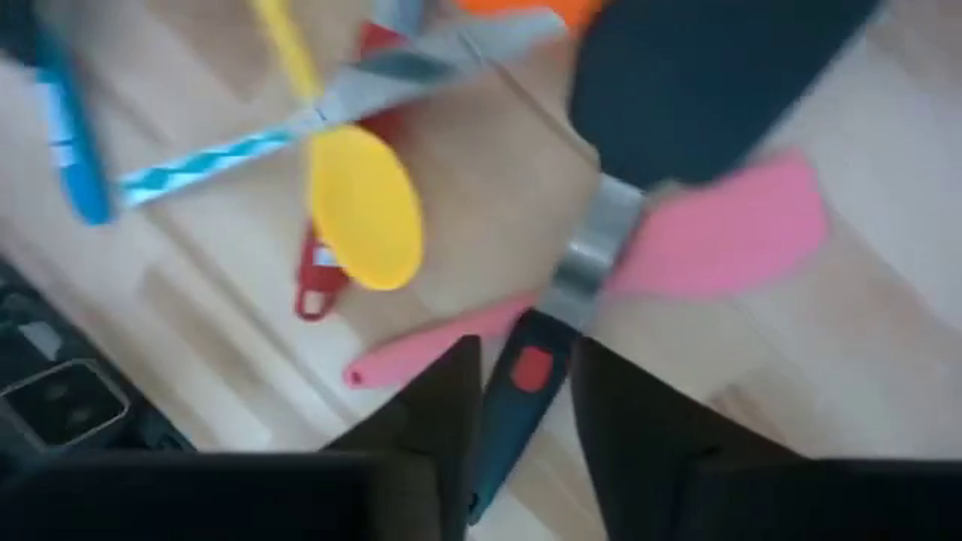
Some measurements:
Q1. In the hand cam, gripper up or down to aim squarely at the yellow spoon at column 364, row 218?
A1. up

Q2. how far in front of the tool tip is the yellow spoon at column 364, row 218, along the approach
A2. 78 mm

Q3. Forward distance along the gripper's axis, fingertips to the pink spatula at column 707, row 232?
A3. 72 mm

Q4. Is the gripper lined up with the pink spatula at column 707, row 232 to within 50 mm? (Y/N)
A4. N

Q5. Would you say the yellow spoon at column 364, row 218 is left or right of the gripper?
A5. left

